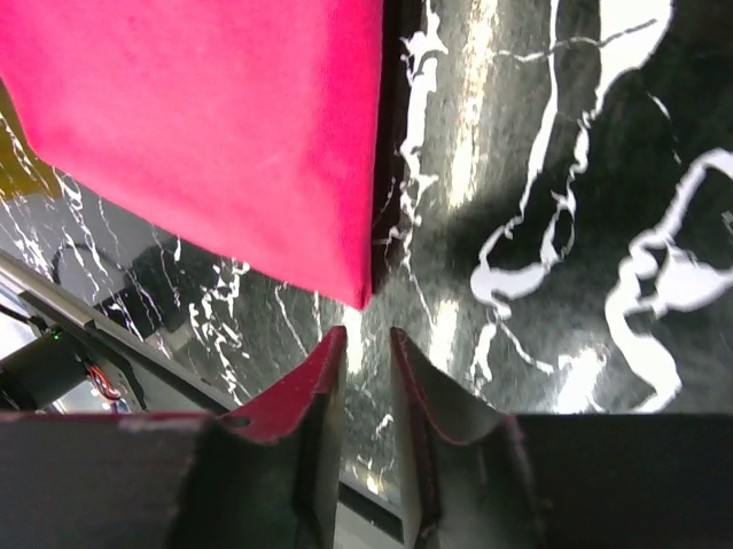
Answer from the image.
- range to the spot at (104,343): 43 cm
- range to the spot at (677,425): 3 cm
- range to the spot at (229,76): 14 cm
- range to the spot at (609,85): 10 cm
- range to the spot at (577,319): 13 cm
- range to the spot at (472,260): 14 cm
